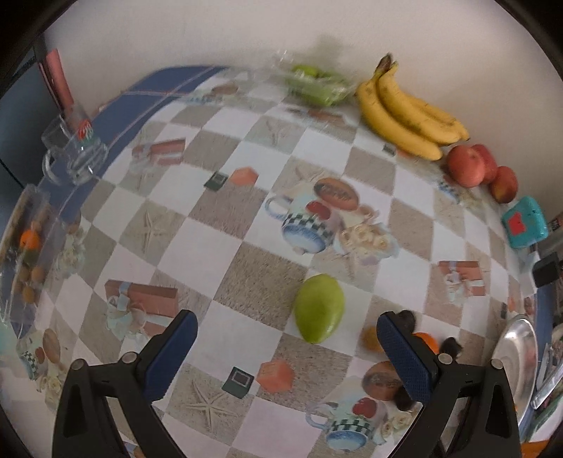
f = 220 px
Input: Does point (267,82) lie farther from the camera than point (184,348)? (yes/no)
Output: yes
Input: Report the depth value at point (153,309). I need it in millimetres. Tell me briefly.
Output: Around 167 mm.
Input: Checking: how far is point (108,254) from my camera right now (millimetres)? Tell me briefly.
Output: Close to 180 mm.
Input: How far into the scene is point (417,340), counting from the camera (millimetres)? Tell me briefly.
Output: Approximately 74 mm.
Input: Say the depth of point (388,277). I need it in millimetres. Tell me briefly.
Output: Approximately 198 mm.
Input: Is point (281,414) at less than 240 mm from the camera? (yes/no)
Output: yes
